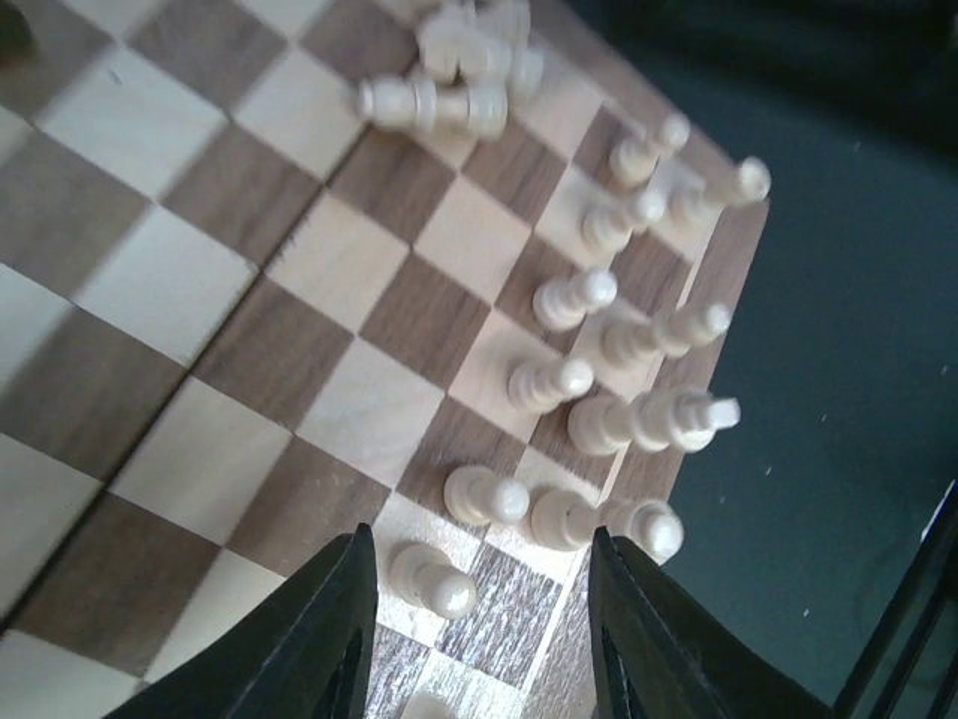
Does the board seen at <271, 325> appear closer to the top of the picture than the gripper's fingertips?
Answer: yes
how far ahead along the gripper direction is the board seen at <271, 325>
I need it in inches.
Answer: 2.6
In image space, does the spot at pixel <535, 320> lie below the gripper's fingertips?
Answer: no
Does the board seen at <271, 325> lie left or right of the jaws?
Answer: left
